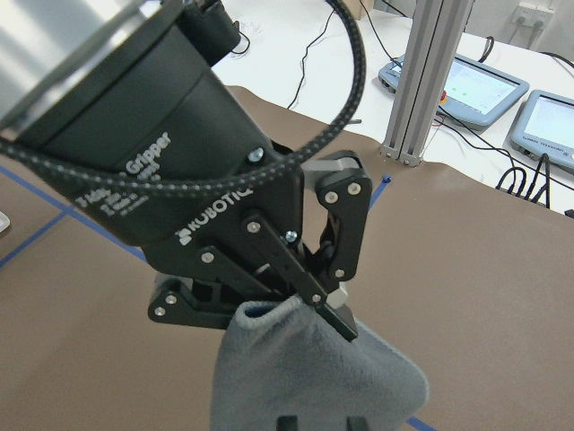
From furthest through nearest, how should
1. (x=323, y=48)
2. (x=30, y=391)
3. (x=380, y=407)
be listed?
(x=323, y=48), (x=30, y=391), (x=380, y=407)

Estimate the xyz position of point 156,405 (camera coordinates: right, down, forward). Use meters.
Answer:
(-0.147, 0.216, 0.466)

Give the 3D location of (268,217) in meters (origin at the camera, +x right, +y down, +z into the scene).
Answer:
(-0.007, 0.001, 0.158)

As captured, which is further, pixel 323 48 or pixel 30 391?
pixel 323 48

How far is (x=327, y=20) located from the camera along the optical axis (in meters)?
1.144

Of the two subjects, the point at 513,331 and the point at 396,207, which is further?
the point at 396,207

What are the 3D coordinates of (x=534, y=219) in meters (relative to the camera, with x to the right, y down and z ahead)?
(0.377, 0.008, 0.631)

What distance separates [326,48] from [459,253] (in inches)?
27.17

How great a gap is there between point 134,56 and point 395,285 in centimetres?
50.6

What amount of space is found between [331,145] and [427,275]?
291 mm

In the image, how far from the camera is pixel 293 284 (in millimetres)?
177

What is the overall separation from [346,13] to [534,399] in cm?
49.2

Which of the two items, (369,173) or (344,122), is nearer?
(344,122)

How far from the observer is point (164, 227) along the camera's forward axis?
0.470 feet

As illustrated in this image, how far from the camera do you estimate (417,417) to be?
0.456 m

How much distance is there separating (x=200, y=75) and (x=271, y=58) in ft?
3.159

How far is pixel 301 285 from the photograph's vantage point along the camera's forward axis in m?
0.177

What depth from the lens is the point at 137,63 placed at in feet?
0.377

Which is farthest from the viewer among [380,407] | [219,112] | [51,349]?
[51,349]

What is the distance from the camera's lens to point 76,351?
50.6cm

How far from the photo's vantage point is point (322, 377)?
21.3 cm

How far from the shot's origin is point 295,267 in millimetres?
170

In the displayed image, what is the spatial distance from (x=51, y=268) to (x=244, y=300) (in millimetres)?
505
